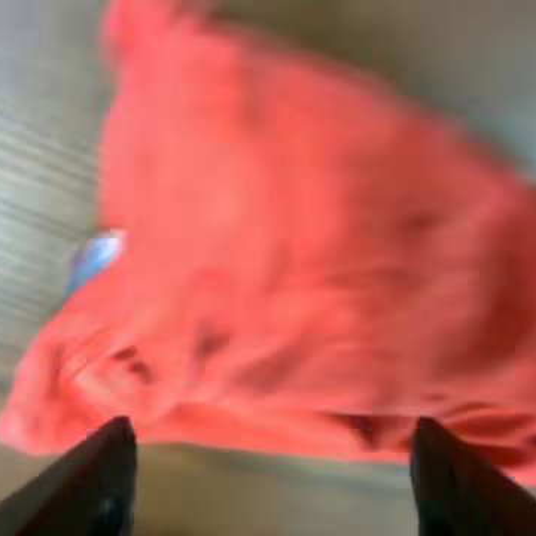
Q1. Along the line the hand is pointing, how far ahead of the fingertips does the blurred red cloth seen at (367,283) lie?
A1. 10.0 cm

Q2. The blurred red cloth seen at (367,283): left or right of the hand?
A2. right

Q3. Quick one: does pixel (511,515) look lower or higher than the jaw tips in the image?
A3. lower

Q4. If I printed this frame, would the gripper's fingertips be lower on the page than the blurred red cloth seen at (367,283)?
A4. yes

